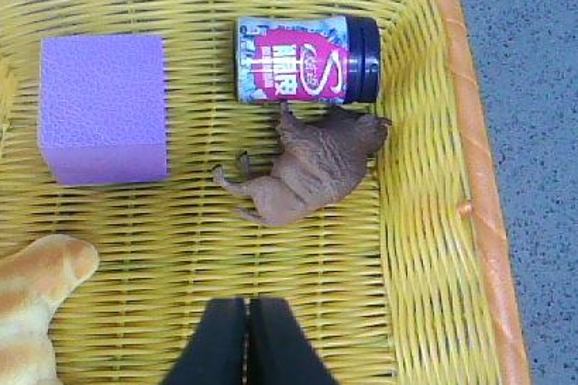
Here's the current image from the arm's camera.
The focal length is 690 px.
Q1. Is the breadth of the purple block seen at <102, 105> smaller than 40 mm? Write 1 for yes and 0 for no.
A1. 0

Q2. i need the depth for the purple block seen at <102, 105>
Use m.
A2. Approximately 0.340 m.

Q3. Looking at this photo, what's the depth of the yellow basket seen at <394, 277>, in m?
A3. Approximately 0.362 m.

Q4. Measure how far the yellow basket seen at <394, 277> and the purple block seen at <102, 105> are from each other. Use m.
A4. Approximately 0.173 m.

